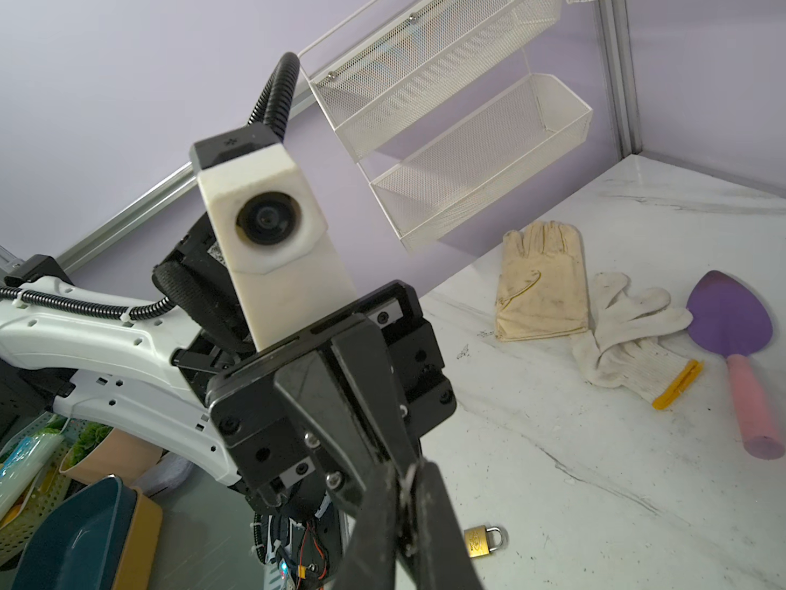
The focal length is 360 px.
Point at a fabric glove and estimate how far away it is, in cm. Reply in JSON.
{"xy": [543, 292], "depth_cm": 56.9}
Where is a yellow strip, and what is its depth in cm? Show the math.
Pixel: (694, 367)
Edge pixels: (657, 409), (699, 362)
Size in the image = √((699 - 657)² + (409 - 362)²) = 63 px
Real size ≈ 6.8 cm
Depth = focal length × real size / size in the image = 360 × 6.8 / 63 = 38.9 cm
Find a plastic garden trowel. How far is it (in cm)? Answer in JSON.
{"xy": [729, 328], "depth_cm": 40.0}
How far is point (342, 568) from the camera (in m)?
0.063
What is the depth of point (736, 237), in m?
0.478
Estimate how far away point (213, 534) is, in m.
0.565
